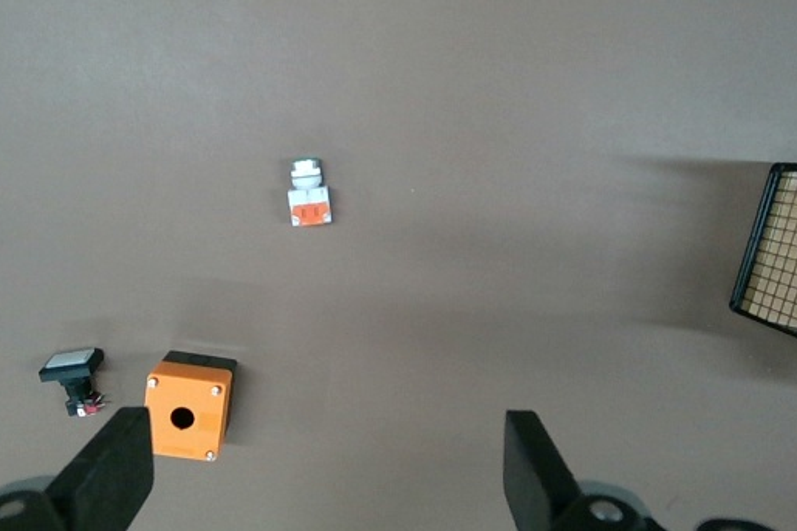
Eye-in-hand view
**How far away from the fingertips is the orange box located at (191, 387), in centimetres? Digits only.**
42.2

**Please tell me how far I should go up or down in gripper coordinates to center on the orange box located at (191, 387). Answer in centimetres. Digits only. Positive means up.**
-12.7

